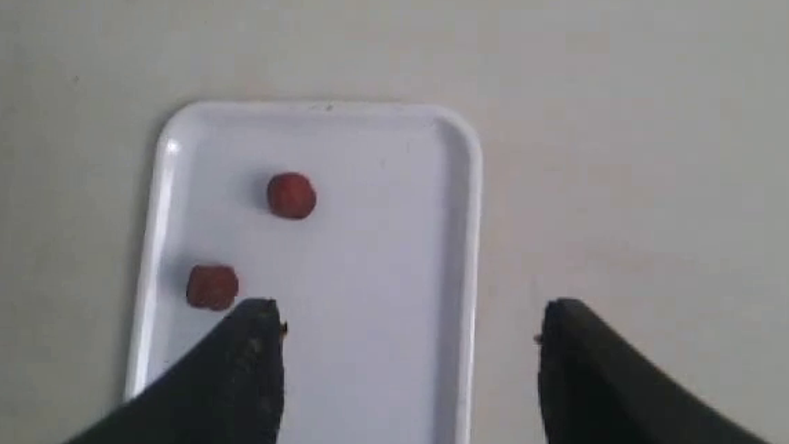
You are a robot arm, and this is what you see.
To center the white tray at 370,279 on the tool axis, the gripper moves 0.02 m left and 0.11 m down.
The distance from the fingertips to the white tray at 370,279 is 0.23 m.
